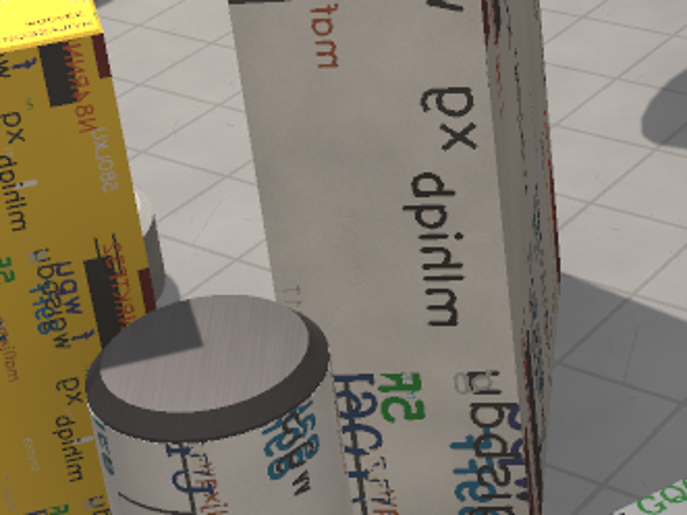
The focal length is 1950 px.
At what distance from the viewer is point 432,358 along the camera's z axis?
0.51m

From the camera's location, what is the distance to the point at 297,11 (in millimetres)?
465

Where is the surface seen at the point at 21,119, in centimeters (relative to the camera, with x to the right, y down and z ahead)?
(-7.0, -3.0, 42.8)

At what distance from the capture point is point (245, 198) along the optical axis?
761 millimetres

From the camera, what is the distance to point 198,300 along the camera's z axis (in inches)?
17.30

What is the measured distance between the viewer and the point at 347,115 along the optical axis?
0.48 metres

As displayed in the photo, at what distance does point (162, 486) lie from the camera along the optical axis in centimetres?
40.8

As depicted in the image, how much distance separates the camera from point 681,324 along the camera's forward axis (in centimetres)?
64.8

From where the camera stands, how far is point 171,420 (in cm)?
40.2

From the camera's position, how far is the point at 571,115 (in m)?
0.79
